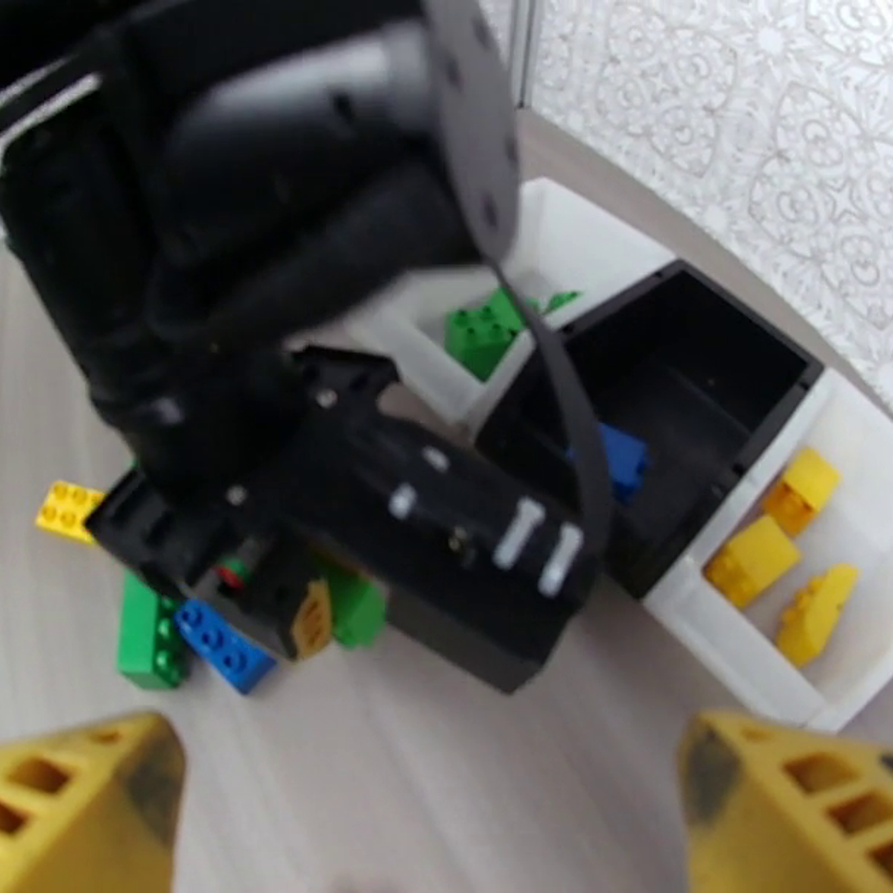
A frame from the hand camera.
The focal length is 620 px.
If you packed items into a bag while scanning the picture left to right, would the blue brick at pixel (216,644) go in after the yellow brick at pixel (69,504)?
yes
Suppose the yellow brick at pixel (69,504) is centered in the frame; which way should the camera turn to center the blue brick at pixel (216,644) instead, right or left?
right
